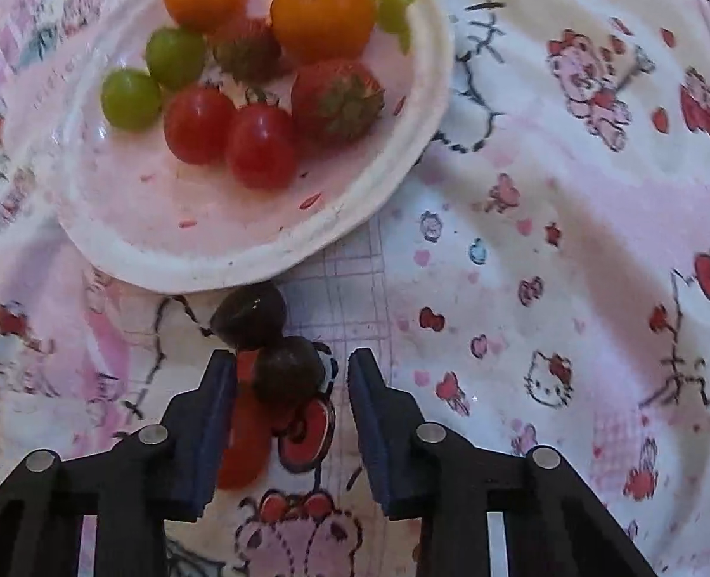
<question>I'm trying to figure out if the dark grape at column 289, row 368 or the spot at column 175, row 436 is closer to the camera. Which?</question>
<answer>spot at column 175, row 436</answer>
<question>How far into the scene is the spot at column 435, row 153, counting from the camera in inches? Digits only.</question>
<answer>5.0</answer>
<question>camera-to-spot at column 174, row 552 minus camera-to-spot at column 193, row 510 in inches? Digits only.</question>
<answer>1.9</answer>
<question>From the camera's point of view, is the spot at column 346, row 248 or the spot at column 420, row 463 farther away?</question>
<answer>spot at column 346, row 248</answer>
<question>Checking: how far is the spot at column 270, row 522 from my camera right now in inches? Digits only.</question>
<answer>4.6</answer>
